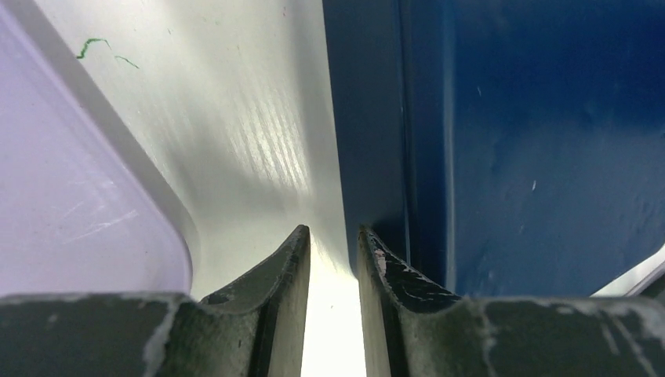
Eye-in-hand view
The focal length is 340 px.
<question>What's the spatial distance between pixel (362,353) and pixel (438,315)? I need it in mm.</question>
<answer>~173 mm</answer>
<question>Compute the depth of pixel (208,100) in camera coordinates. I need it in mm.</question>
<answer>It's roughly 135 mm from the lens.</answer>
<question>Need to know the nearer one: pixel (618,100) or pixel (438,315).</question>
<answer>The nearer one is pixel (438,315).</answer>
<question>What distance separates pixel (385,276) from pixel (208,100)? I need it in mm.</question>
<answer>I get 98 mm.</answer>
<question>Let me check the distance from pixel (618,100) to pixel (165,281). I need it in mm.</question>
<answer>Roughly 209 mm in a straight line.</answer>
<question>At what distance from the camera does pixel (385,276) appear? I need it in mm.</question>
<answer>About 90 mm.</answer>
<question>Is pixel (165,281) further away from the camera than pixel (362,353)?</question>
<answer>no</answer>
